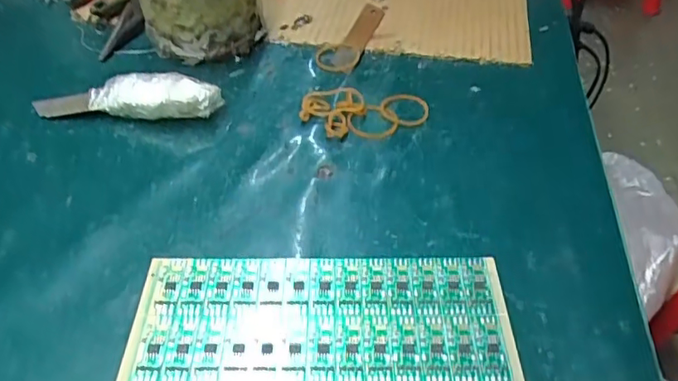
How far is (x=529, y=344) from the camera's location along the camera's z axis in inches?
9.53

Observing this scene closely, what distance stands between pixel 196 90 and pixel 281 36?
105mm

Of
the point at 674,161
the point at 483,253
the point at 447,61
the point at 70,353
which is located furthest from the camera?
the point at 674,161

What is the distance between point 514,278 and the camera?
0.877ft

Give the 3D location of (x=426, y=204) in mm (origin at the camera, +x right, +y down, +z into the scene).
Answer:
(47, 8, 303)

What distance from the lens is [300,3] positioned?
46.4 centimetres

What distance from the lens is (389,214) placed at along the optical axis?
0.978 feet

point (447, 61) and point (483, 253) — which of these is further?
point (447, 61)

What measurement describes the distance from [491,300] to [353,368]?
0.071 m

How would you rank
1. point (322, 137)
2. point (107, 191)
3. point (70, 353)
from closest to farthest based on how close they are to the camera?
point (70, 353) → point (107, 191) → point (322, 137)

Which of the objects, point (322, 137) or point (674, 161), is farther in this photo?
point (674, 161)

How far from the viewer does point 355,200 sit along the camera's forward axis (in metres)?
0.305

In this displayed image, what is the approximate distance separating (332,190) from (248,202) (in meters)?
0.047

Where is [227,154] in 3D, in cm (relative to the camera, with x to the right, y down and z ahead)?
(-6.6, -2.1, 33.4)

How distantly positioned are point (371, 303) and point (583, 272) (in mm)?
105

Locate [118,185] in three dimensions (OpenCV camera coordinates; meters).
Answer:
(-0.123, -0.003, 0.314)

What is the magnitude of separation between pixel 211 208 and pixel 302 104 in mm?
101

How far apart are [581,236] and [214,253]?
7.37 inches

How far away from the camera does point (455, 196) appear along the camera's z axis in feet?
1.012

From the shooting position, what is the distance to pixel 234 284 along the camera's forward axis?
26.3 cm

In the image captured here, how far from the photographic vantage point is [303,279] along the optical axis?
265 mm

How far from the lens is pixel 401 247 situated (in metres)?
0.282

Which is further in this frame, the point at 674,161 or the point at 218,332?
the point at 674,161
